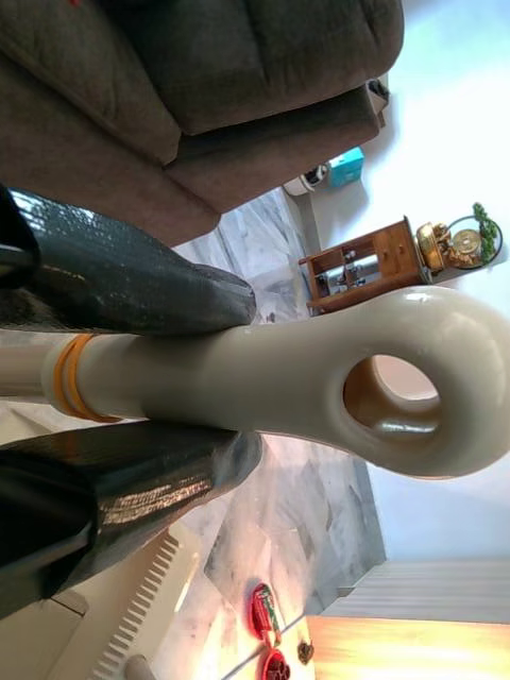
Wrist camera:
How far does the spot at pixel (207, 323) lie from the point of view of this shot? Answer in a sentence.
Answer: The scene depth at the spot at pixel (207, 323) is 3.0 inches.
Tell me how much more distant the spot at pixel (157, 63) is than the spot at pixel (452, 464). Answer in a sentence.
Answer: With the spot at pixel (452, 464) set to zero depth, the spot at pixel (157, 63) sits at 27.1 inches.
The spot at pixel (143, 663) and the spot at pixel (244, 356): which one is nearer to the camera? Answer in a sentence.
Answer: Comparing the spot at pixel (143, 663) with the spot at pixel (244, 356), the nearer to the camera is the spot at pixel (244, 356).
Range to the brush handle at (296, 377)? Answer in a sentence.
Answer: Looking through the camera, the brush handle at (296, 377) is about 2.7 inches away.
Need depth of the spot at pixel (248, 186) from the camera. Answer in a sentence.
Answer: As far as I can tell, the spot at pixel (248, 186) is 33.9 inches from the camera.
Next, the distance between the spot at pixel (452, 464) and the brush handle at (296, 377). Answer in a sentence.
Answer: From the spot at pixel (452, 464) to the brush handle at (296, 377) it is 1.0 inches.
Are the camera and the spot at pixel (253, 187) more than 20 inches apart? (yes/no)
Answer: yes
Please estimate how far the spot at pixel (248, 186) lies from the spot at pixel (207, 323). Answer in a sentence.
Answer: Measured in 3D, the distance from the spot at pixel (248, 186) to the spot at pixel (207, 323) is 33.2 inches.
